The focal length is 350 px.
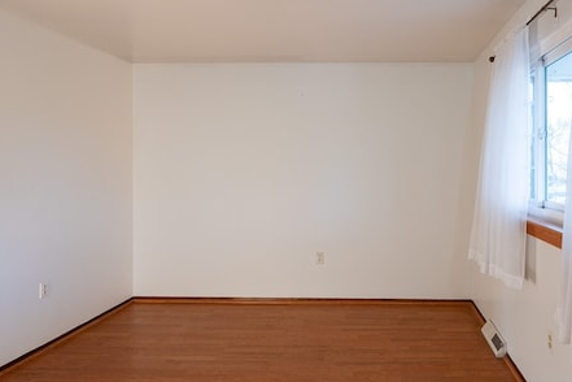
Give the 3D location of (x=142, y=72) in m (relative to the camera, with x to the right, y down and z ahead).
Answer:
(-1.34, -1.14, 3.54)

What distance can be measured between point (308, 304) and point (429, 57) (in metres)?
2.51

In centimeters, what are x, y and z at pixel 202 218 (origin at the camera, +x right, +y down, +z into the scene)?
(-77, 27, 352)

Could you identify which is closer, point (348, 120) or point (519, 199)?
point (519, 199)

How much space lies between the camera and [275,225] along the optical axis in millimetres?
3428

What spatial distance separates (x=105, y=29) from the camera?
266 centimetres

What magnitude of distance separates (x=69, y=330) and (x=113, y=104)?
188cm

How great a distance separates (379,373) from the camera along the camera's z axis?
84.9 inches

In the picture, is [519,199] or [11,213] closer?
[519,199]

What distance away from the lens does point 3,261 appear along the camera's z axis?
2454mm

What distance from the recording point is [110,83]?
10.8 ft

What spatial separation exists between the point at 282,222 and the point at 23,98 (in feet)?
6.90

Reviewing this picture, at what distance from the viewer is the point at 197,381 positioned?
7.25 ft

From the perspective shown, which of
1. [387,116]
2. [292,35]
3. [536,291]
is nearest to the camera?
[536,291]

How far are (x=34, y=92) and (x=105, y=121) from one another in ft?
2.14

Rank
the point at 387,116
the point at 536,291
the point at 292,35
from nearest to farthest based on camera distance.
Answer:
1. the point at 536,291
2. the point at 292,35
3. the point at 387,116

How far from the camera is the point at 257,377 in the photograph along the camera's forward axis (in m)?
2.21

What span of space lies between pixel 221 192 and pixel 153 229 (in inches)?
29.5

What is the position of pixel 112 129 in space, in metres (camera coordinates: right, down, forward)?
(-1.50, -0.55, 3.31)

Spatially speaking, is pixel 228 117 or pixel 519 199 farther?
pixel 228 117

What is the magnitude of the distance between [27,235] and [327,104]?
8.17ft

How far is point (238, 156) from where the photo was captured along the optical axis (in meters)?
3.45

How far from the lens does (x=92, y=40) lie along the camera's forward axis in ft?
9.63
